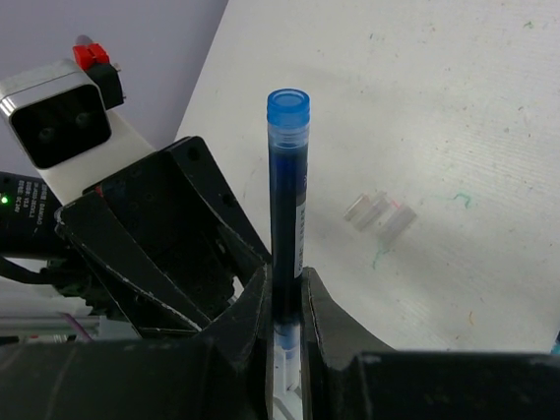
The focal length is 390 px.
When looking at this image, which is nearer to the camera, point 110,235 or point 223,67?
point 110,235

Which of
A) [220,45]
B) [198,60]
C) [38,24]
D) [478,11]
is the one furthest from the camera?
[198,60]

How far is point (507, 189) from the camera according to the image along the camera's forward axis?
0.944ft

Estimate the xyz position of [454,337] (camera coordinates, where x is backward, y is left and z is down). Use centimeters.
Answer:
(-29.6, -13.6, 10.0)

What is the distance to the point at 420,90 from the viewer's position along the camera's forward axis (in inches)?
14.15

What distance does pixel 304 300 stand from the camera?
0.353ft

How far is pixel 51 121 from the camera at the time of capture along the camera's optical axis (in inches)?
7.25

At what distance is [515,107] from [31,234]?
0.355m

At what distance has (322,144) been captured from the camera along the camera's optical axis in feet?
1.444

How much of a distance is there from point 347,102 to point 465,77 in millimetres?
128

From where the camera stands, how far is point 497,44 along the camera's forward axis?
31.4 cm

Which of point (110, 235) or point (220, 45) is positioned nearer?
point (110, 235)

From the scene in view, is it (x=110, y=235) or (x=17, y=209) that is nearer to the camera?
(x=110, y=235)

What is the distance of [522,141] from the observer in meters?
0.286

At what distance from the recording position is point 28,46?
22.45 inches

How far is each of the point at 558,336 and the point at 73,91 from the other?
0.318 metres

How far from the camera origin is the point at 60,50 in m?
0.593

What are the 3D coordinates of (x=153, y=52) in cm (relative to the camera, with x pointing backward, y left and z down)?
(-66.9, 21.8, -27.1)

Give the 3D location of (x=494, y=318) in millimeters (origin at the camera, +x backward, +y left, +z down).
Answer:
(-278, -158, 80)

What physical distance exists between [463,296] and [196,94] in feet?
1.836

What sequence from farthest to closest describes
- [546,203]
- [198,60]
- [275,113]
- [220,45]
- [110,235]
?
1. [198,60]
2. [220,45]
3. [546,203]
4. [110,235]
5. [275,113]

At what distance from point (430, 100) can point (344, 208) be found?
131 millimetres

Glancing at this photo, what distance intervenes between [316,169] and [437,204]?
0.499 feet
